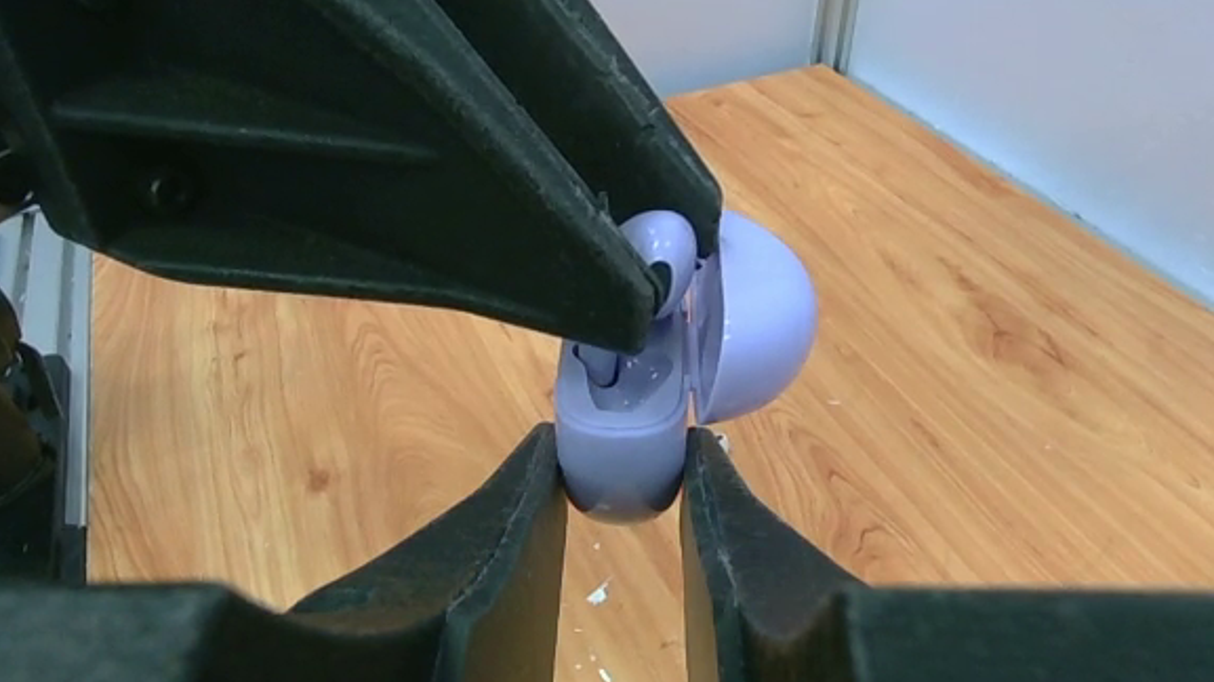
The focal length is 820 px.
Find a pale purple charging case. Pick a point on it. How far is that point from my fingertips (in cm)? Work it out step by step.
Where the fingertips would meet: at (625, 448), depth ≈ 14.9 cm
Pale purple charging case: at (735, 346), depth ≈ 11.4 cm
Ahead = object depth − fingertip depth = 11.4 − 14.9 = -3.5 cm
Right of the fingertips ≈ 1.7 cm
Down from the fingertips ≈ -1.9 cm
Distance = √(ahead² + right² + down²) = √((-3.5)² + 1.7² + (-1.9)²) = 4.3 cm
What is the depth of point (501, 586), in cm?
8.2
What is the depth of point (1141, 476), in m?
0.46
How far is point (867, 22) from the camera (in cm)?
86.2
